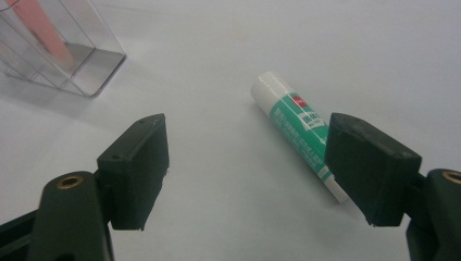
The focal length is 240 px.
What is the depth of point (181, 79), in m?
0.21
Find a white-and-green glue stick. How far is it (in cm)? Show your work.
Pixel: (302, 127)
Endpoints: (293, 145), (322, 121)
Size in the image = sqrt((322 - 293)**2 + (145 - 121)**2) = 38 px
Actual size ~ 2.3 cm
Distance from the camera = focal length * actual size / size in the image = 240 * 2.3 / 38 = 14.5 cm
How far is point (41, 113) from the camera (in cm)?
21.3
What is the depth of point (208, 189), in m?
0.16
